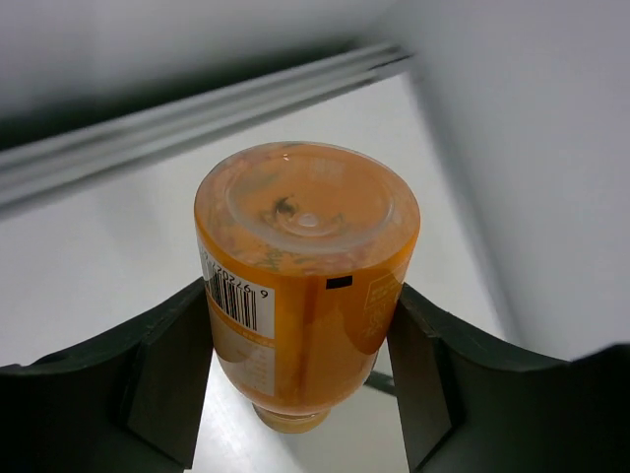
4 centimetres: is the orange bottle wider than that?
A. Yes B. No
Answer: A. Yes
How long is the orange bottle physically?
A. 17 centimetres B. 4 centimetres C. 9 centimetres
Answer: C. 9 centimetres
